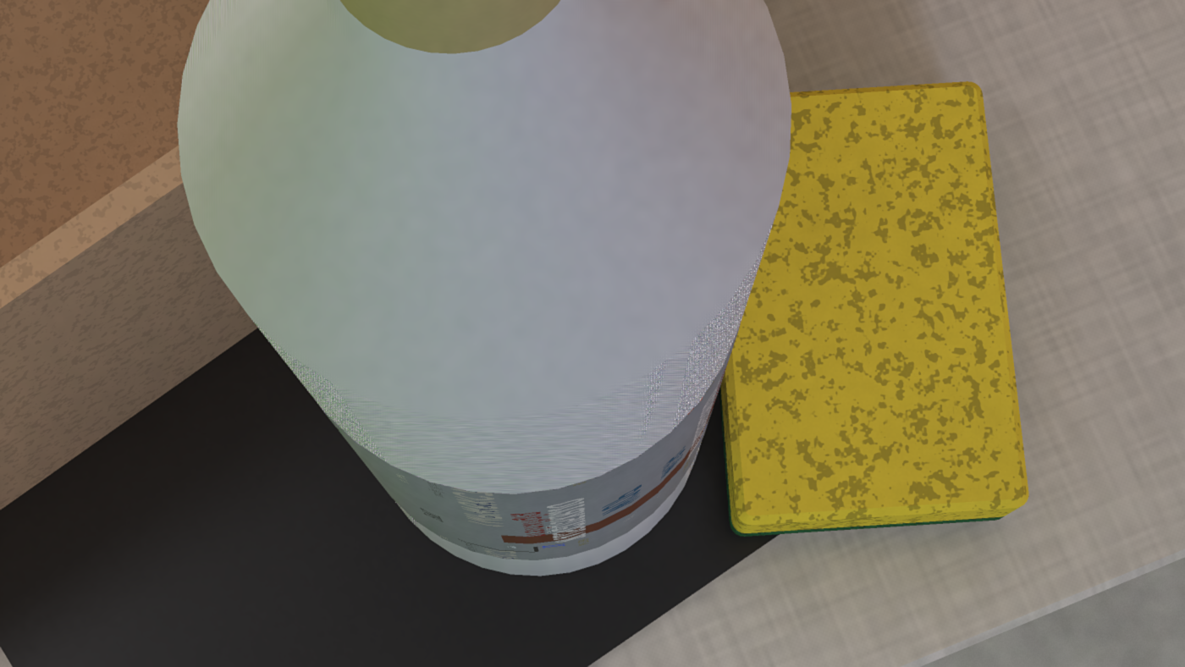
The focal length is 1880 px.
need distance pixel (64, 63) to the sponge at pixel (877, 326)
a. 233 mm
b. 34 mm
c. 64 mm
d. 122 mm

a.

need distance pixel (250, 645) to pixel (983, 283)
a. 95 mm
b. 456 mm
c. 208 mm

c.

need distance pixel (238, 51) to pixel (293, 51)
I need it in millimetres.

21 mm

need distance pixel (1121, 148) to pixel (286, 459)
a. 145 mm
b. 241 mm

b.

How far is the sponge at pixel (877, 326) from me, looking through this camera?
a. 107 mm
b. 991 mm
c. 225 mm
d. 473 mm

d.

Pixel (1121, 148): more than 220 mm from the lens or not?
a. Yes
b. No

a.

